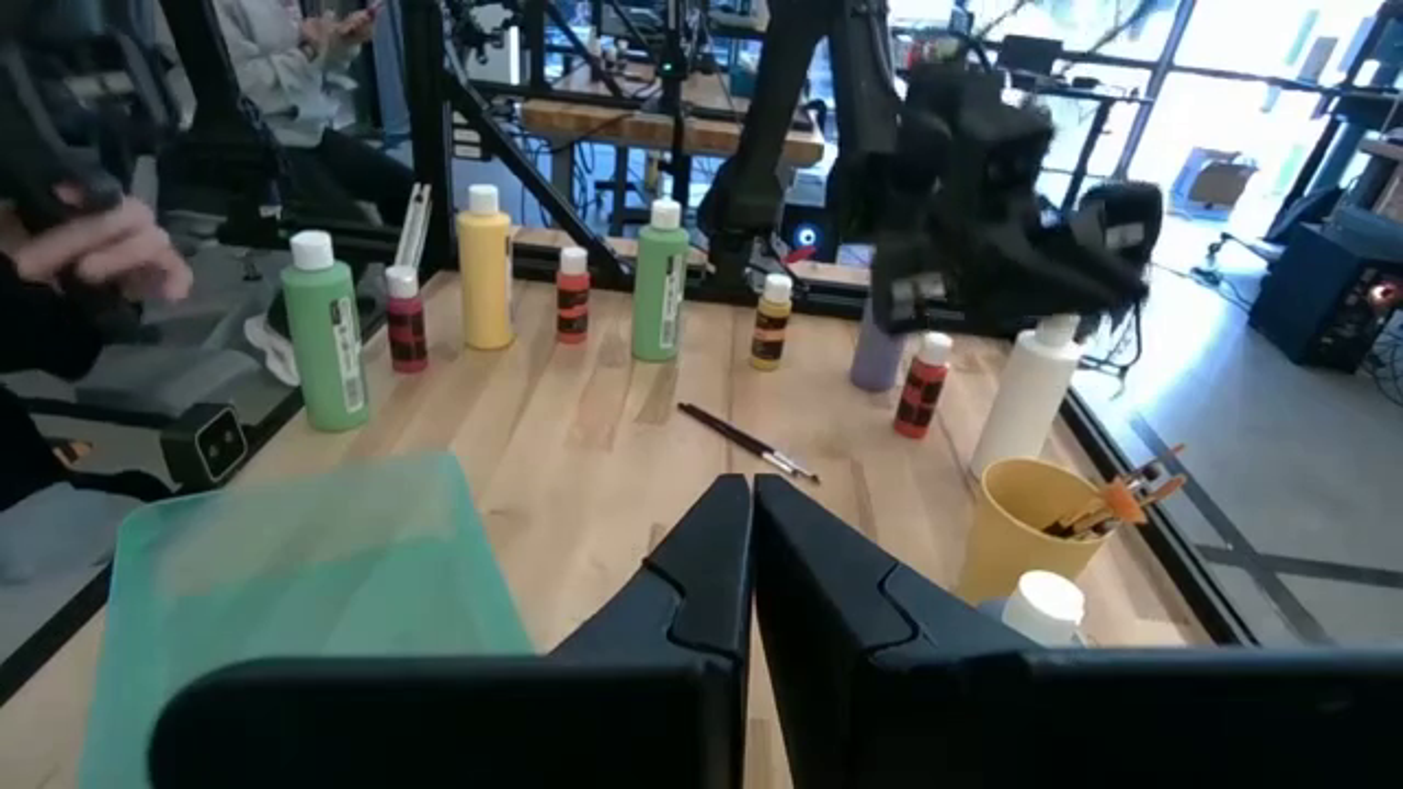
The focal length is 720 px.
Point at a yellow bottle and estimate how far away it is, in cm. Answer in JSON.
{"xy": [485, 226], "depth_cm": 66.4}
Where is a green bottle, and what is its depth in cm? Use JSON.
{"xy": [323, 321], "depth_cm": 54.6}
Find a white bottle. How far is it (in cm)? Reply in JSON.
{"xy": [1044, 358], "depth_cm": 55.6}
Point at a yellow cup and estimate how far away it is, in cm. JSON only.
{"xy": [1035, 492], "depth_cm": 47.7}
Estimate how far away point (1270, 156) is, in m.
4.001
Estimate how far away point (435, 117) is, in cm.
78.7
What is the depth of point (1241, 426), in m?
2.437
